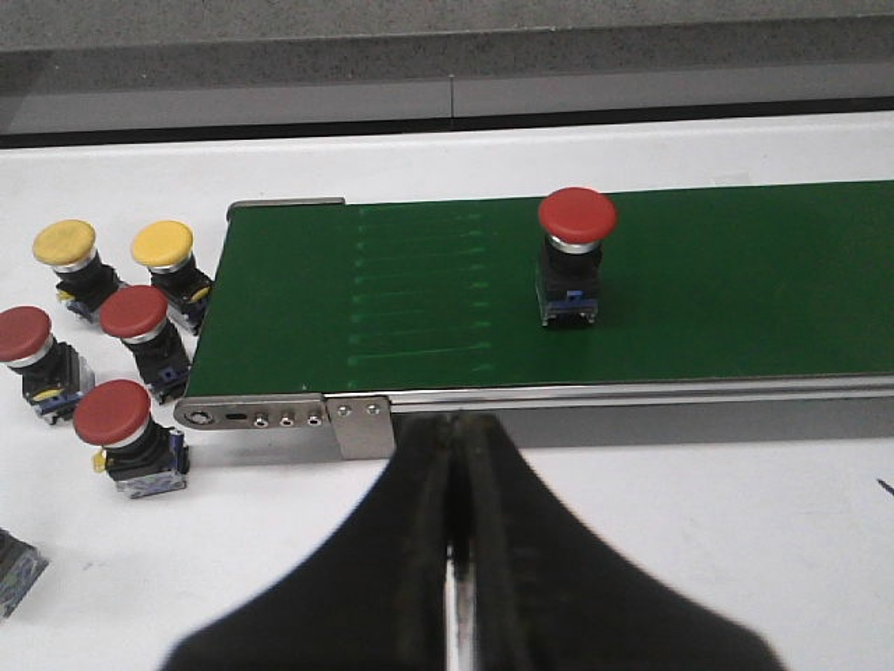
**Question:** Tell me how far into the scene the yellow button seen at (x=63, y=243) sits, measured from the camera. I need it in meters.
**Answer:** roughly 0.436 m

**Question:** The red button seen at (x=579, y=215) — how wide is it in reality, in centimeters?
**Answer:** roughly 3.8 cm

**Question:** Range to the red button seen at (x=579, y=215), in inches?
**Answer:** roughly 13.5 in

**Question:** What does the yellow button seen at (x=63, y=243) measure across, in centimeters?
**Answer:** roughly 3.7 cm

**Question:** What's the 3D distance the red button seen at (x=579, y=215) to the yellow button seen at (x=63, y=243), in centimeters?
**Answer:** roughly 32.2 cm

